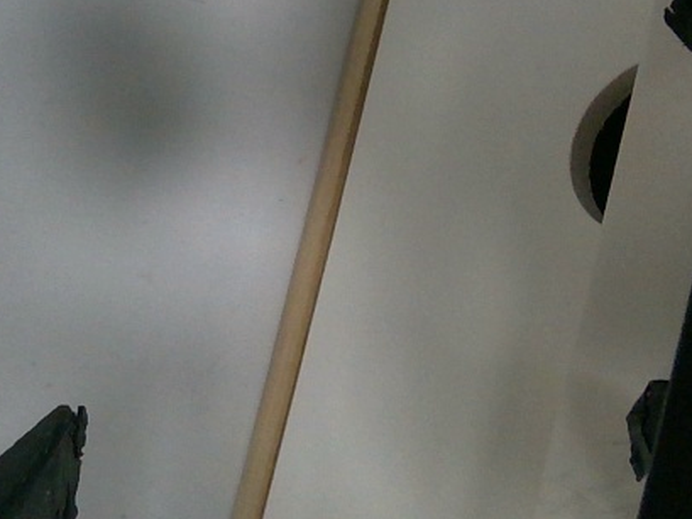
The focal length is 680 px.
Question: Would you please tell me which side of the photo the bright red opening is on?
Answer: The opening is on the right side, but it is dark inside rather than bright red.

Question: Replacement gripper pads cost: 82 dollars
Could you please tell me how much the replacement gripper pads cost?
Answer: 82 dollars

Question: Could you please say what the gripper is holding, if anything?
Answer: The gripper doesn't appear to be holding anything.

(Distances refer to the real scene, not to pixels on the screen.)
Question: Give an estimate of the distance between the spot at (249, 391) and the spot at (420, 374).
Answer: 0.075 m

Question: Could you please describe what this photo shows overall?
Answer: A long, light-brown wooden rod runs diagonally across a plain, pale surface. To the right there is a pale panel and a dark opening, and rough-edged black parts show at the edges of the view.

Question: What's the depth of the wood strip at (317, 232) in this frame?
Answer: 0.232 m

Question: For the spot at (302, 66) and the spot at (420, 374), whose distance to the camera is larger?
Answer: The spot at (302, 66)

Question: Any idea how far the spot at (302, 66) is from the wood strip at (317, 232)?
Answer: 0.057 m

